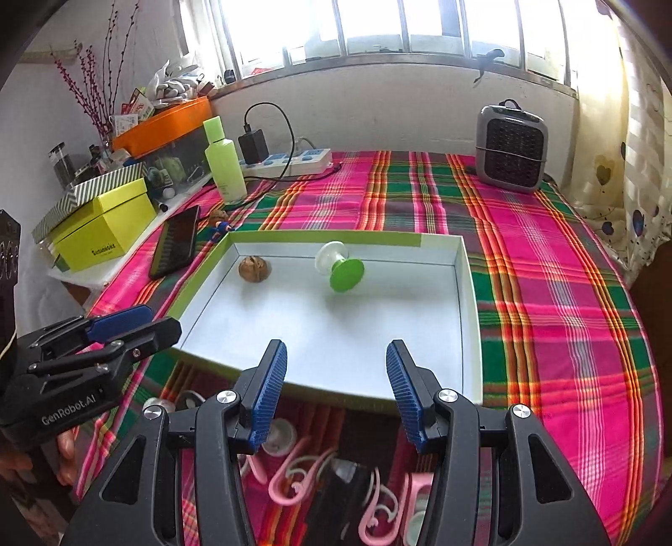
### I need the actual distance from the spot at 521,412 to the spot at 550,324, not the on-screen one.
16.3 cm

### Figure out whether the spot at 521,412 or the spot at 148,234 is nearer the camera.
The spot at 521,412

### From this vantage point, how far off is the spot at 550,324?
16.4 cm

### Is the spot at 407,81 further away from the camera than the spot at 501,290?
Yes

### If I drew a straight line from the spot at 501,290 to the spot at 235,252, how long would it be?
28.3 cm

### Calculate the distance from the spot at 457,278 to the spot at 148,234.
53.2 cm

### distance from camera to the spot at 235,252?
28.3 cm

